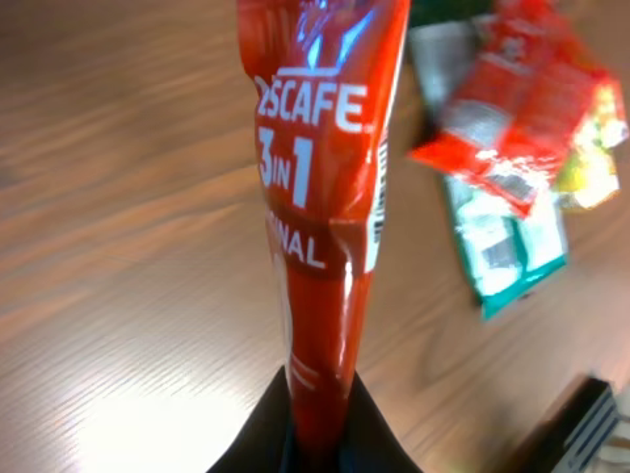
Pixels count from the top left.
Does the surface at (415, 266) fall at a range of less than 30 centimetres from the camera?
no
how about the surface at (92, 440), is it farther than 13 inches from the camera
no
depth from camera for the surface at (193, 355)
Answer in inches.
Approximately 10.9 inches.
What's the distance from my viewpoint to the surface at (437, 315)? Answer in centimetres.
I'd say 38.0 centimetres.
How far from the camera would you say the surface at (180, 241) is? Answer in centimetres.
Somewhere near 26.8 centimetres.
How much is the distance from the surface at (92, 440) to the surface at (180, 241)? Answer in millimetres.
128 millimetres or so.
